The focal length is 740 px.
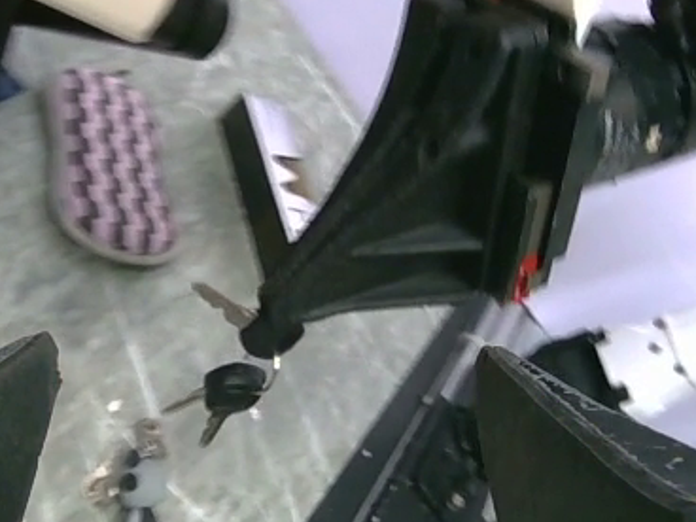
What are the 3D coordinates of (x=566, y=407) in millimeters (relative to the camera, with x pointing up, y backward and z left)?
(-21, -109, -31)

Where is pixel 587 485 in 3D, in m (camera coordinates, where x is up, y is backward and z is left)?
(-0.028, -0.094, -0.030)

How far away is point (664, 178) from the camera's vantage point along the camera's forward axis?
2.615 ft

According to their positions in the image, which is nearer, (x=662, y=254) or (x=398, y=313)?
(x=398, y=313)

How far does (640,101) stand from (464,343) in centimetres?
51.2

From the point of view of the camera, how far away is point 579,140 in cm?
23.4

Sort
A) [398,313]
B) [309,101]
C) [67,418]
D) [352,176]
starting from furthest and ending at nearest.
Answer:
[309,101]
[398,313]
[67,418]
[352,176]

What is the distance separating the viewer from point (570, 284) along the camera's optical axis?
878mm

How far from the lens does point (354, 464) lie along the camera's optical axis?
0.536 m

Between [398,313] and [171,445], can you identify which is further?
[398,313]

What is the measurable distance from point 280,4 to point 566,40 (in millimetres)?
655

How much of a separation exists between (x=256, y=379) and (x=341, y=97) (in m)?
0.595

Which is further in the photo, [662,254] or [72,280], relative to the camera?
[662,254]

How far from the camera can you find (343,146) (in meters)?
0.769

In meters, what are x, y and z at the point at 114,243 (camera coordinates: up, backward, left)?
(0.011, -0.441, 0.142)

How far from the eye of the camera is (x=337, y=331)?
0.599 m

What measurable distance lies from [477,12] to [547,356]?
39.8 centimetres

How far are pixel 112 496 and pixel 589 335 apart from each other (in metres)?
0.371

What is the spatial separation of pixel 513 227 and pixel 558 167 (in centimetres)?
2.5

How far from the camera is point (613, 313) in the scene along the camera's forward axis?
2.858ft

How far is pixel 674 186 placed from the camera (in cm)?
79.6

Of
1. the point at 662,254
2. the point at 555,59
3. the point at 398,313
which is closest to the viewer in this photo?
the point at 555,59

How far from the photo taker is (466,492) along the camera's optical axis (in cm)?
59.9
